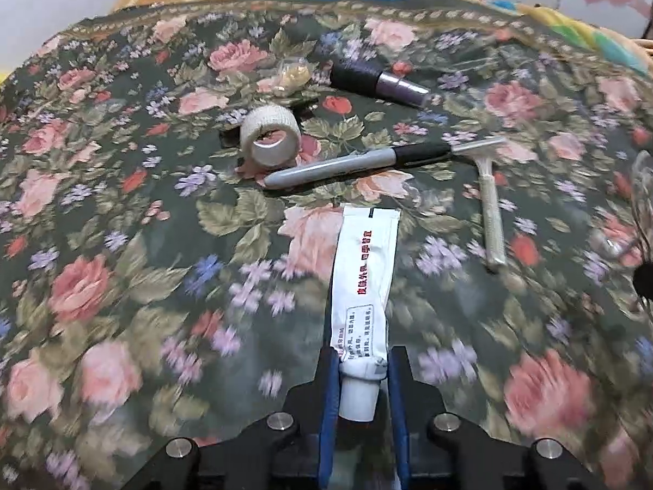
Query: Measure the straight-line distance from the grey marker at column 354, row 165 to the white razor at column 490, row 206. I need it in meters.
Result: 0.09 m
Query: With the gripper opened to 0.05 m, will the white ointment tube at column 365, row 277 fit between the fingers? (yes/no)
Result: yes
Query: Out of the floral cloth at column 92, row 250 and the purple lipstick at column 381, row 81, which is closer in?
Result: the floral cloth
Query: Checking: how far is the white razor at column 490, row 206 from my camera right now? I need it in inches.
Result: 8 in
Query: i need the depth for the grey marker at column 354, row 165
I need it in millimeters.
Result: 195 mm
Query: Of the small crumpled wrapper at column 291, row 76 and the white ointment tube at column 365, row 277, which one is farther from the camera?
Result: the small crumpled wrapper
